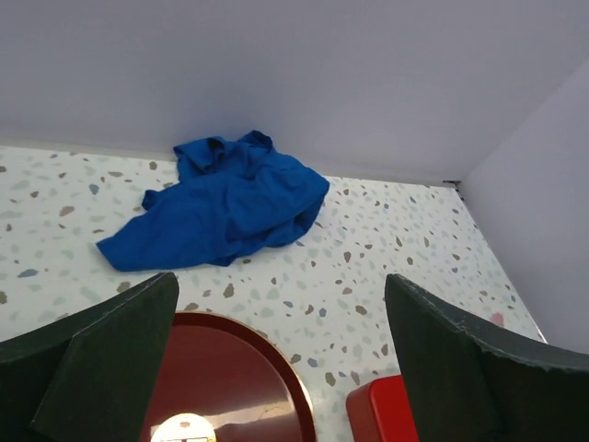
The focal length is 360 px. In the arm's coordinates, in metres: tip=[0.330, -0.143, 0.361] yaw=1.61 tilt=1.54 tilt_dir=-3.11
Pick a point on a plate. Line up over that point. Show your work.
Plate: pixel (231, 378)
Spot straight below the gripper: (184, 434)
Offset right in the image ≈ 0.045 m
Offset up in the image ≈ 0.065 m
Image right, in the arm's axes = (cos(yaw), sin(yaw)) = (cos(1.61), sin(1.61)) = (-0.039, 0.999)
Image up, in the arm's axes = (-sin(yaw), cos(yaw)) = (-0.999, -0.039)
Move = offset right × image right + offset up × image up = 0.045 × (-0.039, 0.999) + 0.065 × (-0.999, -0.039) = (-0.067, 0.042) m
Goal = tip + move = (0.330, -0.143) + (-0.067, 0.042) = (0.263, -0.101) m
Length of the move = √((-0.067)² + 0.042²) = 0.079 m
Lined up to begin with (within 0.02 m)? 0.079 ≥ 0.02, so no
